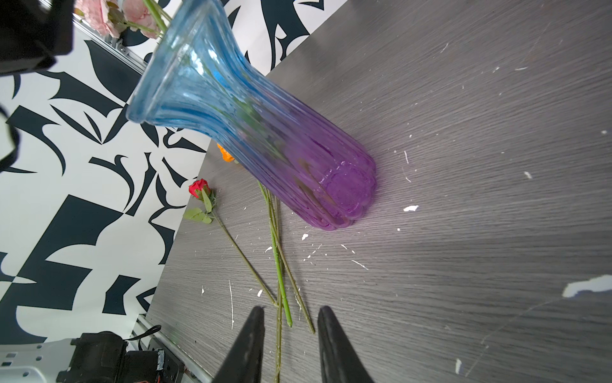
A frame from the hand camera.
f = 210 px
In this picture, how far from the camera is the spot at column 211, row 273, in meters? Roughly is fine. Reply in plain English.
The spot at column 211, row 273 lies at roughly 0.44 meters from the camera.
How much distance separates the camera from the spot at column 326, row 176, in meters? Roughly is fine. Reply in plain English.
Relative to the camera, the spot at column 326, row 176 sits at a depth of 0.20 meters.
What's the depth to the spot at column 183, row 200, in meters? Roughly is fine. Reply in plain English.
The distance from the camera to the spot at column 183, row 200 is 0.82 meters.
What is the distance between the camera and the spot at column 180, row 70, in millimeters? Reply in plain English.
The camera is separated from the spot at column 180, row 70 by 120 millimeters.
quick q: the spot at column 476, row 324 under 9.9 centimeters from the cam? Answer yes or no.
no
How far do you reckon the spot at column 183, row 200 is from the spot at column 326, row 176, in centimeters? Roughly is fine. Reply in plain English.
In the real scene, the spot at column 183, row 200 and the spot at column 326, row 176 are separated by 77 centimeters, point to point.
